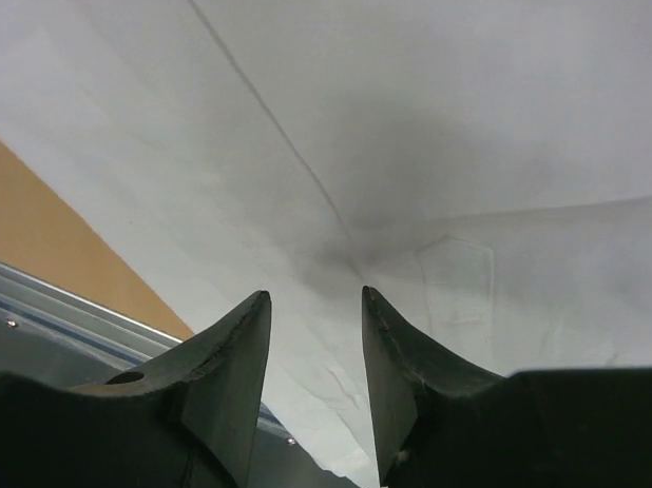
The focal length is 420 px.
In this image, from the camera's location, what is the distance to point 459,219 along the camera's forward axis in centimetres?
13.2

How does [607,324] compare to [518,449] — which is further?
[607,324]

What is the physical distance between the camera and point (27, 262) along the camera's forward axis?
260 mm

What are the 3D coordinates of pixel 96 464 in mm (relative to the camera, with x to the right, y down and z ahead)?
(-25, 24, 45)

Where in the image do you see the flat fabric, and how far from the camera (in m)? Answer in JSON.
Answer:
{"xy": [434, 115], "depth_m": 0.112}

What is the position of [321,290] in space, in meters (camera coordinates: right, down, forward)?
(-0.002, 0.019, 0.174)

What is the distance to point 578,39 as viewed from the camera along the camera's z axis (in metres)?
0.09

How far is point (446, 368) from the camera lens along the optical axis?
77mm

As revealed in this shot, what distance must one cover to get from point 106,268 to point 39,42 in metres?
0.14

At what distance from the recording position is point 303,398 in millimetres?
244

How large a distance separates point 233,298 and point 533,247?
129 millimetres

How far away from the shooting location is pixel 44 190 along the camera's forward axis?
0.20 m

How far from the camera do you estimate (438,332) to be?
175 mm

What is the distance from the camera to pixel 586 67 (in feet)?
0.31

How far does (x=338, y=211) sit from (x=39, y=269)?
22.3cm

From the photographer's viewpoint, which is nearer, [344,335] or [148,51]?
[148,51]

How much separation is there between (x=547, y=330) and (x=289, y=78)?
0.13 m

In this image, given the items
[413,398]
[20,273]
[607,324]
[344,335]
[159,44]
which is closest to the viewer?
[413,398]
